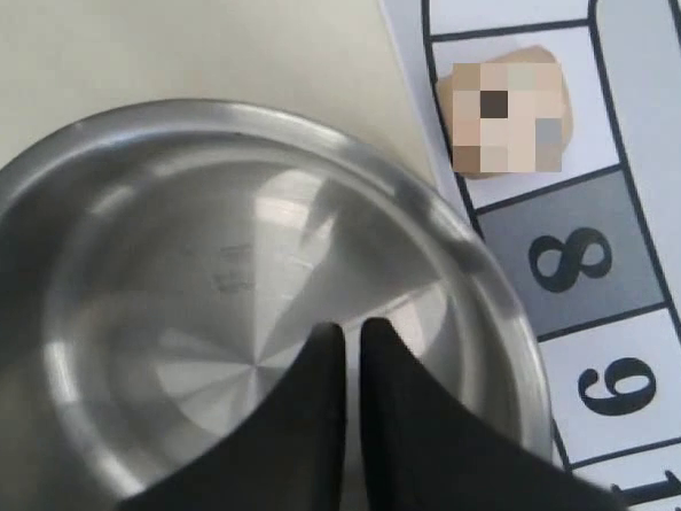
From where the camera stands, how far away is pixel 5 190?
155mm

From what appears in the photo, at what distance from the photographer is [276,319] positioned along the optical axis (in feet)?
0.64

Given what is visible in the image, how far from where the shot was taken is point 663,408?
188 mm

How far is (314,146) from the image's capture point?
5.24 inches

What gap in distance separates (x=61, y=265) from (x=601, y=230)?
175mm

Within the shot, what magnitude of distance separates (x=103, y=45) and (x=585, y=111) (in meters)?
0.15

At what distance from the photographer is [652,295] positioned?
18.0cm

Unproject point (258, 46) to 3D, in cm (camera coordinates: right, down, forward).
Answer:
(-2.6, -6.5, 17.4)

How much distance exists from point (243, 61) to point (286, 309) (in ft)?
0.27

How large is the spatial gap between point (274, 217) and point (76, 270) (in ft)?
0.23

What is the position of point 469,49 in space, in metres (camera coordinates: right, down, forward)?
(0.039, -0.061, 0.168)

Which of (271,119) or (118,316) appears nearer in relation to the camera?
(271,119)

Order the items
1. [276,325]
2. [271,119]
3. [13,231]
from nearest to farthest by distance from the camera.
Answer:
1. [271,119]
2. [13,231]
3. [276,325]

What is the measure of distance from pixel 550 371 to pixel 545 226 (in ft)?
0.16

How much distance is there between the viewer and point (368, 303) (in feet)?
0.62

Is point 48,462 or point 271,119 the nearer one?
point 271,119

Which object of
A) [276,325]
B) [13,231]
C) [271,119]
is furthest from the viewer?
[276,325]

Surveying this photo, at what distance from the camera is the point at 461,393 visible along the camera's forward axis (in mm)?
187

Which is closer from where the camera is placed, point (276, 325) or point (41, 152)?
point (41, 152)

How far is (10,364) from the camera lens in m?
0.19

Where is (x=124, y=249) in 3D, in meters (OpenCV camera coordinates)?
(-0.073, -0.002, 0.191)

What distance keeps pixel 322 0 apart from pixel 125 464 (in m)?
0.18

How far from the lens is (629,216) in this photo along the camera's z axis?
17.5 centimetres
